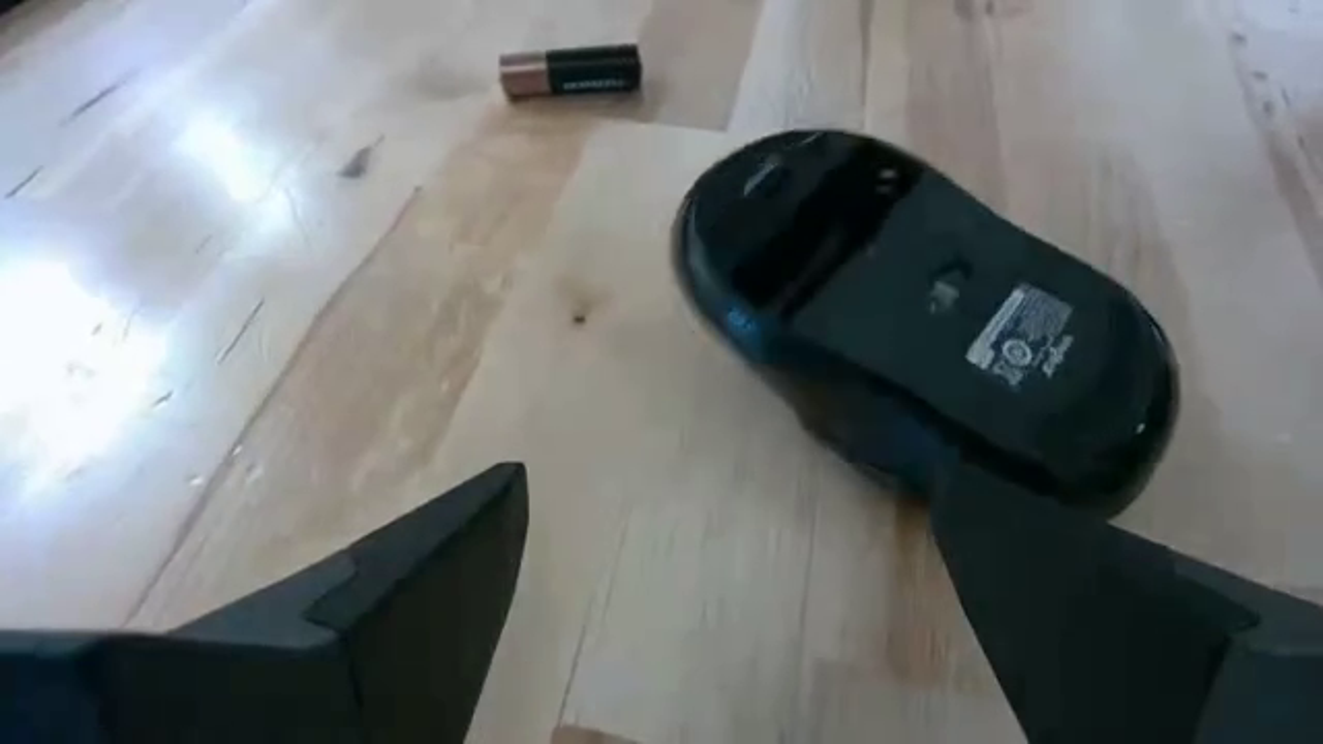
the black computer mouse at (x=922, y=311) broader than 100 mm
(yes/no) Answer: no
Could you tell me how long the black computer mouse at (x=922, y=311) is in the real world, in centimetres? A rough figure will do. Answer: 10 cm
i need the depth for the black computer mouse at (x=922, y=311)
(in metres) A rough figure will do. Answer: 0.13 m
